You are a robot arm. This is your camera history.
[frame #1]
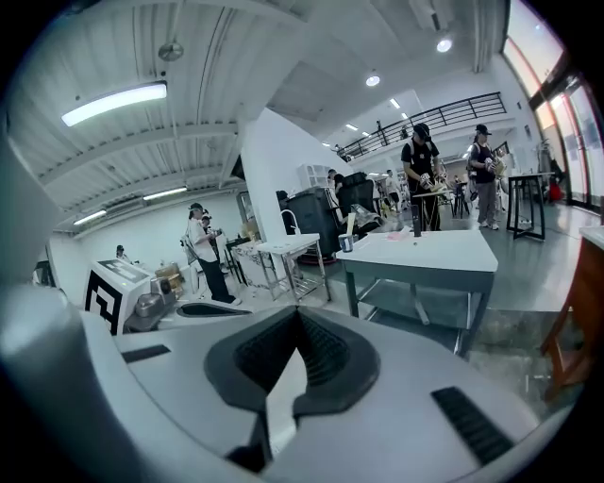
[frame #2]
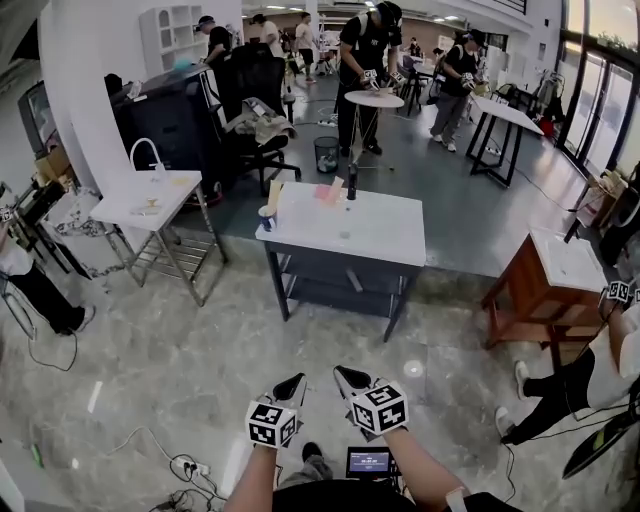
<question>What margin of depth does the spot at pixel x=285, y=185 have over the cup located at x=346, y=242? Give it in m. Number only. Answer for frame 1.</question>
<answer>2.24</answer>
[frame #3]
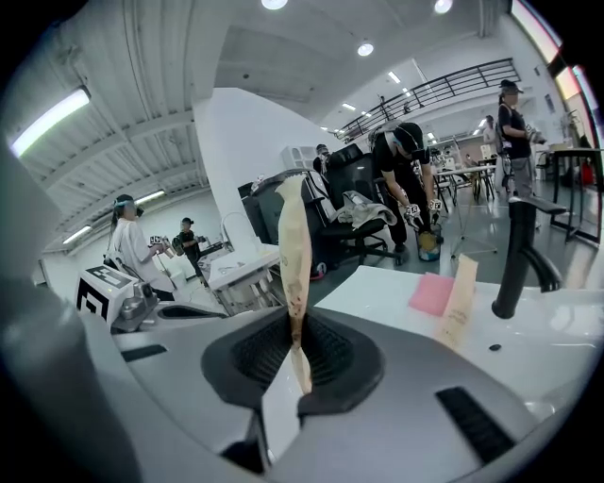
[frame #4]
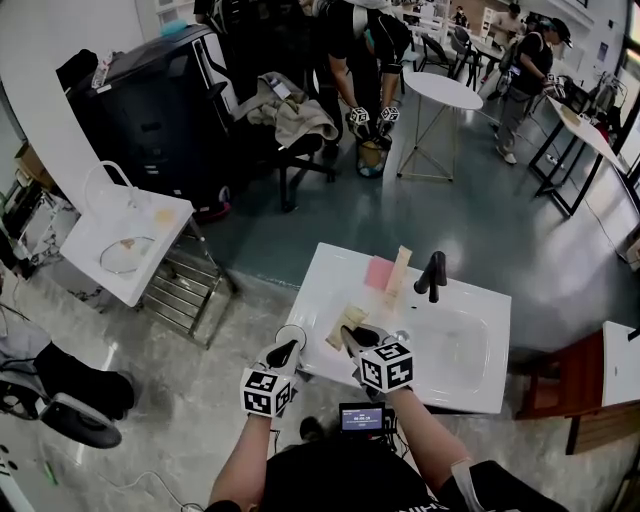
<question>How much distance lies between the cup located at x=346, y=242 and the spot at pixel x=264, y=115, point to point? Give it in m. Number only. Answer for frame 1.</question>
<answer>3.75</answer>
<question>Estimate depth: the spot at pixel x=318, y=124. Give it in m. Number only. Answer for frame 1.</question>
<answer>5.83</answer>
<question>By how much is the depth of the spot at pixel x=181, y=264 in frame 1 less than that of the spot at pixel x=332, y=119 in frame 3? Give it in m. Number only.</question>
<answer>1.72</answer>
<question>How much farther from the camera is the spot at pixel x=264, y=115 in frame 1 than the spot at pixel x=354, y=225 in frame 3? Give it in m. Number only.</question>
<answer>1.72</answer>
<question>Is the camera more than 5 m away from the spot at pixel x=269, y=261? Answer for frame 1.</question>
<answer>no</answer>
